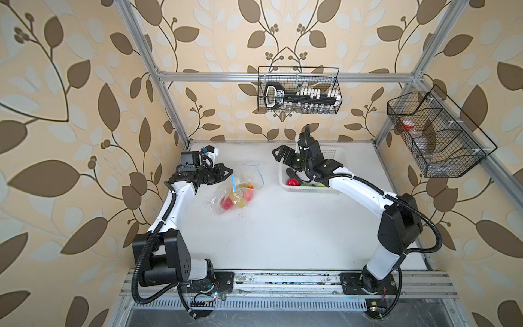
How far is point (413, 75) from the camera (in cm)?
92.0
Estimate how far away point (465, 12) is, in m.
0.724
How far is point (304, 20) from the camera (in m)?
0.771
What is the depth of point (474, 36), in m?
0.683
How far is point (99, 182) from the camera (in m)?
0.641
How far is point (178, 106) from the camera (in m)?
1.076
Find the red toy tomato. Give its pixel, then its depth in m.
(292, 182), 0.966 m
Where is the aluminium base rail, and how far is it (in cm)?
(428, 290), 74.2 cm
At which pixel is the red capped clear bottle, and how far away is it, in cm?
(407, 125), 82.1 cm
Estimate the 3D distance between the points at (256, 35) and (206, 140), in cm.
68.1
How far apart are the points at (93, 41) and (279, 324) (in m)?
1.091
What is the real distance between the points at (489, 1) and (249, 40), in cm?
81.8
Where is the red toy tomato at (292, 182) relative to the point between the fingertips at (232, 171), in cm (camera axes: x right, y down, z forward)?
26.7, 5.7, 12.9
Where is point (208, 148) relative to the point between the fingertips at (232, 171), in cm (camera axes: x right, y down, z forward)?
-8.0, -9.3, -6.7
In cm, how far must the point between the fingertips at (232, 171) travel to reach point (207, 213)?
24.3
